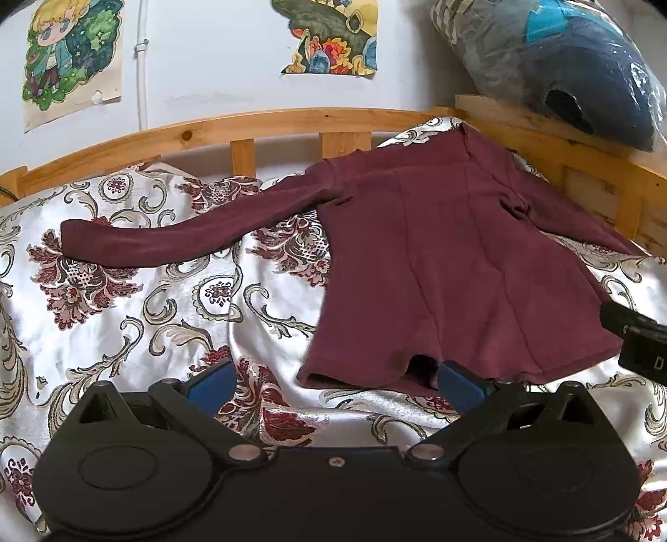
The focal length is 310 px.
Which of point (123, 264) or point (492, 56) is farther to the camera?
point (492, 56)

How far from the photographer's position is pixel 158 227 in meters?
0.41

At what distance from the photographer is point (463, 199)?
1.515 ft

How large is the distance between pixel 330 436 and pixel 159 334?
0.705ft

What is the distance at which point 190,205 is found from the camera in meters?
0.48

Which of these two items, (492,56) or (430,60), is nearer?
(492,56)

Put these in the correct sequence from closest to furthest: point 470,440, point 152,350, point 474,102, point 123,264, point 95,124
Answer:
point 470,440 < point 152,350 < point 123,264 < point 95,124 < point 474,102

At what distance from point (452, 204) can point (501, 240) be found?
0.332 ft

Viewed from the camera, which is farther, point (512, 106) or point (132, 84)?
point (512, 106)

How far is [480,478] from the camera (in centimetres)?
4.7

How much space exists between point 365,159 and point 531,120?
0.40 m

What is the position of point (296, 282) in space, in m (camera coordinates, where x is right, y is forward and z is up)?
(-0.049, 0.367, 0.005)

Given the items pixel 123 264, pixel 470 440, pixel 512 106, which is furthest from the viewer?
pixel 512 106

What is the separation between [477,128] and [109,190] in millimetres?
800

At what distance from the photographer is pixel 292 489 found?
0.05 meters

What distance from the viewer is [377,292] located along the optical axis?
13.49 inches

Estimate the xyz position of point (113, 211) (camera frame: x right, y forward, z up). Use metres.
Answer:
(-0.348, 0.383, 0.117)

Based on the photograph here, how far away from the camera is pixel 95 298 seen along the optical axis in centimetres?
29.1

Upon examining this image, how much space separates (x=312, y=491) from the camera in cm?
4.8

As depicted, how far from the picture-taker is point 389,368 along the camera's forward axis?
24.9 centimetres

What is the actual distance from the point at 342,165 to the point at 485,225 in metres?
0.28

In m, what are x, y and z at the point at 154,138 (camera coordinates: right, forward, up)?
(-0.343, 0.461, 0.278)

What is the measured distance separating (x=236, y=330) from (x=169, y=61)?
58.1 cm
